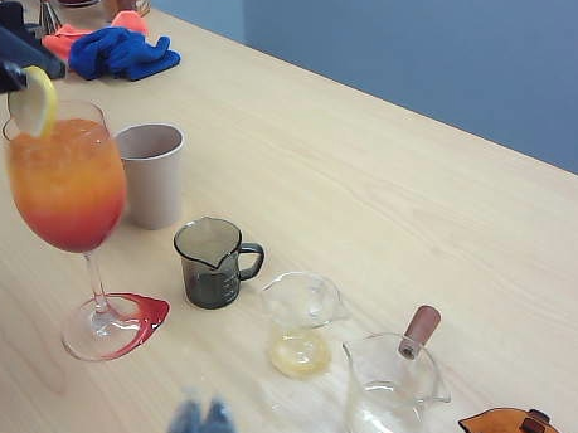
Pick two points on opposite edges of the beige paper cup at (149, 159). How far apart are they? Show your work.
Real size ≈ 11.1 cm
Edges: (149, 123), (149, 228)
Size in pixels = 228 − 123 = 105 px
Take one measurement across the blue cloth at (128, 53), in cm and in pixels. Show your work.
Real size ≈ 16.9 cm
Edges: (71, 53), (176, 53)
Size in pixels = 176 − 71 = 105 px
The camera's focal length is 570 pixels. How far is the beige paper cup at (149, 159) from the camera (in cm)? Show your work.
Distance = focal length × real size ÷ size in pixels = 570 × 11.1 ÷ 105 = 60.3 cm
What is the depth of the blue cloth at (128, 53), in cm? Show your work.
Distance = focal length × real size ÷ size in pixels = 570 × 16.9 ÷ 105 = 91.7 cm
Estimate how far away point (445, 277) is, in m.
0.539
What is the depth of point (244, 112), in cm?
82.3
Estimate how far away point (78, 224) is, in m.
0.393
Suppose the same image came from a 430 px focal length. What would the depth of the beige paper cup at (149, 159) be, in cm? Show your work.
Distance = focal length × real size ÷ size in pixels = 430 × 11.1 ÷ 105 = 45.5 cm
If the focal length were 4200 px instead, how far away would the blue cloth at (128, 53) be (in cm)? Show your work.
Distance = focal length × real size ÷ size in pixels = 4200 × 16.9 ÷ 105 = 676.0 cm
